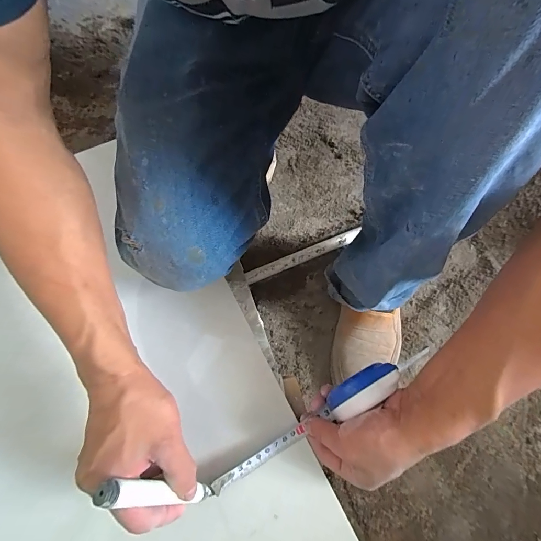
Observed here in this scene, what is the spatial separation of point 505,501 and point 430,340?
0.685ft

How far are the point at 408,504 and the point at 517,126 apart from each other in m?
0.445

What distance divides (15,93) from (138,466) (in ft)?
0.893

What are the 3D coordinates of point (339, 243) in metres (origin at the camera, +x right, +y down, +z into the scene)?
(0.117, -0.047, 0.551)

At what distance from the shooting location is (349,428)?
0.920 feet

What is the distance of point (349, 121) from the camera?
2.265 ft

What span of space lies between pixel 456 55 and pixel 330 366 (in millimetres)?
408

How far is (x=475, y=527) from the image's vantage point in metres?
0.396

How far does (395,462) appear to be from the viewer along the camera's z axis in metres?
0.257

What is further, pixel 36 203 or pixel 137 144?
pixel 137 144

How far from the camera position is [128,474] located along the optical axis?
0.226 m

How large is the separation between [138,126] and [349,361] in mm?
370

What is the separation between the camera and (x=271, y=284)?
541 mm

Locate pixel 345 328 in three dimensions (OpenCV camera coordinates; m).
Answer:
(0.107, 0.084, 0.468)

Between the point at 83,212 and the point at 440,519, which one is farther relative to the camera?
the point at 440,519

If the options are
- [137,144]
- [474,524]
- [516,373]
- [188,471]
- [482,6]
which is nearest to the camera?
[482,6]

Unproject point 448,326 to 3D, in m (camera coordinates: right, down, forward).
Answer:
(0.273, 0.086, 0.499)

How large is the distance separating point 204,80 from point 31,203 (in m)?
0.167

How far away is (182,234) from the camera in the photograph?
276mm

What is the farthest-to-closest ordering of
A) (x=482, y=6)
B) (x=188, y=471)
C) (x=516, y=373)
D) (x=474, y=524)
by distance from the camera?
(x=474, y=524) → (x=188, y=471) → (x=516, y=373) → (x=482, y=6)

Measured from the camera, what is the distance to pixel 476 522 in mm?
398

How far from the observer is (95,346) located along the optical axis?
0.797ft

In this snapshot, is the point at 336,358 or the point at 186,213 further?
the point at 336,358
